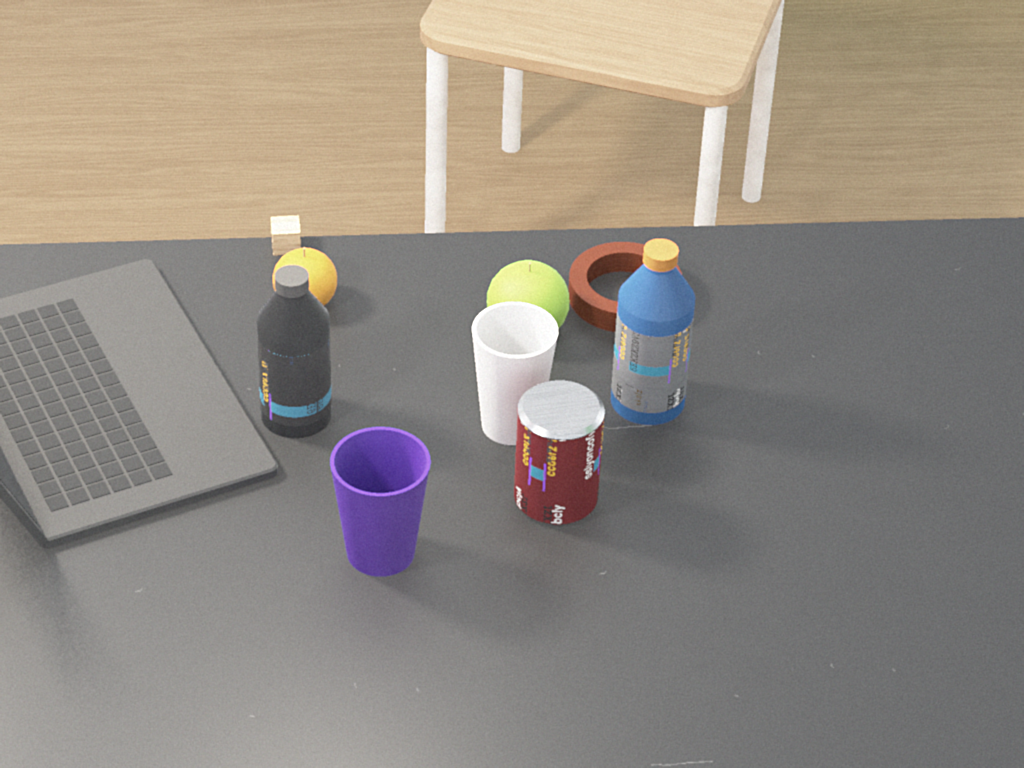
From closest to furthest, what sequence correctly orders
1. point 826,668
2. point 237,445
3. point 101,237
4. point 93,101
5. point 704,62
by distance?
point 826,668 → point 237,445 → point 704,62 → point 101,237 → point 93,101

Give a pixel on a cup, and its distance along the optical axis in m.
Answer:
(380, 497), 2.090 m

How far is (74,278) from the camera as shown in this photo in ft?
7.98

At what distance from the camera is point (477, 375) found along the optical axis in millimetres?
2268

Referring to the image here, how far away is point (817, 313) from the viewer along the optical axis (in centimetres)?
244.8

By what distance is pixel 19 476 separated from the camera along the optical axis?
2230 mm

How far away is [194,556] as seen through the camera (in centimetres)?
218.1

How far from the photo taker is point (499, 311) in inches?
89.25

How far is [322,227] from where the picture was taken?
3.78 m

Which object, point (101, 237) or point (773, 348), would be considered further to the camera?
point (101, 237)

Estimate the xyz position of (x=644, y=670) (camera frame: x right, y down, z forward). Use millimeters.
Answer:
(109, 236, 2100)

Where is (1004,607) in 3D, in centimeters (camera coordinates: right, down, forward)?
(41.8, 19.0, 216.6)

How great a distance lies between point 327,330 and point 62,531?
28.7cm

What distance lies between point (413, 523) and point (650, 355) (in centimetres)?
28.1

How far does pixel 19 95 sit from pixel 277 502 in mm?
1936

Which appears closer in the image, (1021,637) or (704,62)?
(1021,637)

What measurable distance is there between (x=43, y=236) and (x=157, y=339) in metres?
1.43

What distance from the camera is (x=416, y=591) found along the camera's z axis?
84.98 inches
